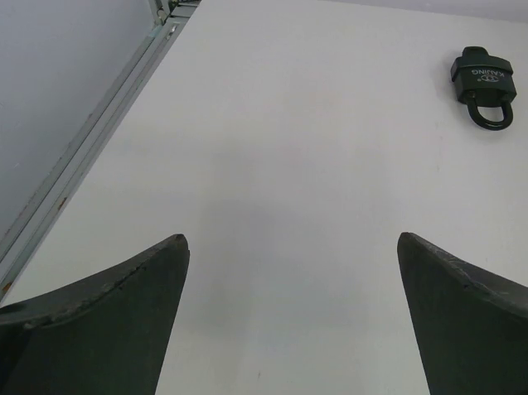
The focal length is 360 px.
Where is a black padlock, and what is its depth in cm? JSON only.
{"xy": [485, 88], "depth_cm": 34.0}
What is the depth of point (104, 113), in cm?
38.3
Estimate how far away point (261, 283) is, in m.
0.247
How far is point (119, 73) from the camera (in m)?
0.434
